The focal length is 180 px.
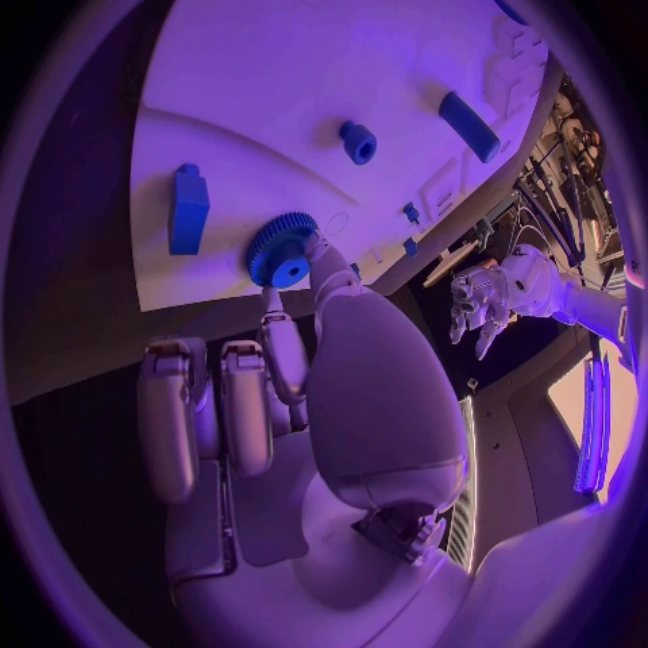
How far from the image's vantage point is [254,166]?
0.229 ft

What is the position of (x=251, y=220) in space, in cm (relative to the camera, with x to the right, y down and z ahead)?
(-4.0, -4.9, 9.7)

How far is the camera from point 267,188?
85 mm

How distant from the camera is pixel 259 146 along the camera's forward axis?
0.205 ft

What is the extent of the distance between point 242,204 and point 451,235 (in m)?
0.58

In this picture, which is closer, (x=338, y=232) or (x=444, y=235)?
(x=338, y=232)

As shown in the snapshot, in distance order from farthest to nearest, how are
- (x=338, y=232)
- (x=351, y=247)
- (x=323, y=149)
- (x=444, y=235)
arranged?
(x=444, y=235) → (x=351, y=247) → (x=338, y=232) → (x=323, y=149)

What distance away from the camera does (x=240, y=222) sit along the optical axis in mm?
93

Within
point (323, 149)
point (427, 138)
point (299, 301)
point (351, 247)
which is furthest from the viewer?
point (299, 301)

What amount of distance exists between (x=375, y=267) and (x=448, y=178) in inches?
7.09

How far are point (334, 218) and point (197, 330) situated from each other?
6.35 inches

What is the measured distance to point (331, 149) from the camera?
0.230 feet

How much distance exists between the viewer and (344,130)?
0.06 m

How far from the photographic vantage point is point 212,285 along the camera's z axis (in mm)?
124

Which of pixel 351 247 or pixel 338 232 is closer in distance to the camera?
pixel 338 232

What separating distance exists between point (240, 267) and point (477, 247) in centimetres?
180.9

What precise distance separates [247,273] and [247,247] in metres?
0.03

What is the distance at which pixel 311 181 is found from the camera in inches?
3.73

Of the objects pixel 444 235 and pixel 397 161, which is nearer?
pixel 397 161

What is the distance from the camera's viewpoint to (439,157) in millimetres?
118

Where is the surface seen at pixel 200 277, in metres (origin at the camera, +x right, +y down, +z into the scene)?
(-0.082, -0.026, 0.110)

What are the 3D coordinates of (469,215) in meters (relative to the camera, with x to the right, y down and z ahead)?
(0.389, -0.226, 0.343)
